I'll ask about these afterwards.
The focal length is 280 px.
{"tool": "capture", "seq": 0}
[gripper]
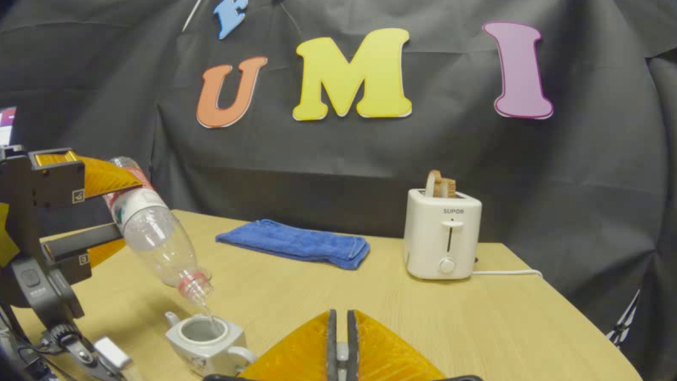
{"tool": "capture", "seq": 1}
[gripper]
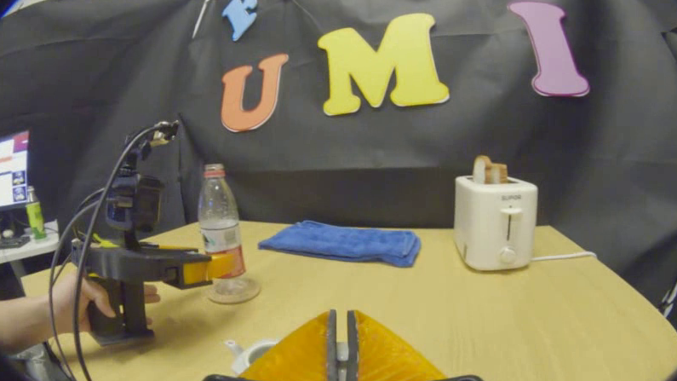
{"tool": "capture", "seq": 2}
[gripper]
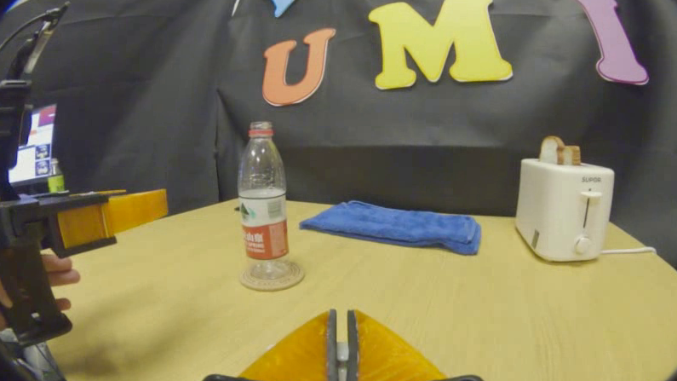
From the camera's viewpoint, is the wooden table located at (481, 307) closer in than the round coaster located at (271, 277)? Yep
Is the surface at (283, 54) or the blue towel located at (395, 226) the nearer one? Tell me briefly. Closer: the blue towel located at (395, 226)
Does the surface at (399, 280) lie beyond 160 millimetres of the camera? Yep
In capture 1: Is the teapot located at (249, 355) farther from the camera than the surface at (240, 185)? Nope
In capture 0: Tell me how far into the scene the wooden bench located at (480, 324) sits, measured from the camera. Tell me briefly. The depth is 291 millimetres.
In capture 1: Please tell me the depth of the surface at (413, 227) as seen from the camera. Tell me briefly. I'd estimate 696 millimetres.
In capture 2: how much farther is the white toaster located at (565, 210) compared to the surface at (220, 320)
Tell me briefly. 48 millimetres, approximately.
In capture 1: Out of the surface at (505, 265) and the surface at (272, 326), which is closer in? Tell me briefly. The surface at (272, 326) is closer.
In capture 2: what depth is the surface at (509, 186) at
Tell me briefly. Close to 531 millimetres.
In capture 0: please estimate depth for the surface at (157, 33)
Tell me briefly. Somewhere near 944 millimetres.
